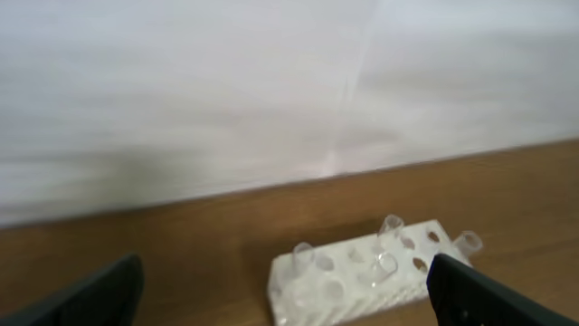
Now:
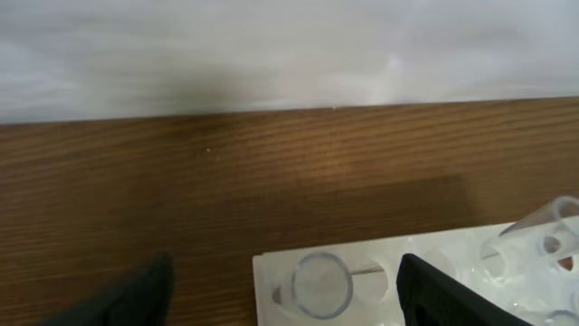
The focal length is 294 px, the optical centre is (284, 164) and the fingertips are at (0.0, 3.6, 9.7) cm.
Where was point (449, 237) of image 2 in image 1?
[357, 242]
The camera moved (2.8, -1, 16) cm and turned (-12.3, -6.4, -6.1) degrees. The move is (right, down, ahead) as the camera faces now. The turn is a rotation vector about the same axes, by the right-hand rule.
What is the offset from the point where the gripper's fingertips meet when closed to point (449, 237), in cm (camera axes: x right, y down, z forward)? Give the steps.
Match in image 1: (357, 242)
Lens distortion: small
With the camera's turn undone = (357, 242) rotated by (12.3, 6.4, 6.1) degrees = (384, 188)
Parallax in x = 384 - 449 = -65 px
Pixels from centre = 384 - 284 = 100 px
Depth = (focal length * move right - pixels from centre * move ahead) / parallax = (294 * 2.8 - 100 * 16) / (-65) = (823.2 - 1600) / (-65) = -776.8 / (-65) = 12.0 cm
Right of the camera = (x - centre x) * depth / focal length = (449 - 284) * 12.0 / 294 = 6.7 cm
Down from the camera = (y - centre y) * depth / focal length = (237 - 164) * 12.0 / 294 = 3.0 cm
From the fingertips = (right, down, depth) - fingertips = (6.7, 3.0, 12.0) - (0.0, 3.6, 9.7) = (6.7, -0.6, 2.3) cm
If I closed now, would that point be between the fingertips? no
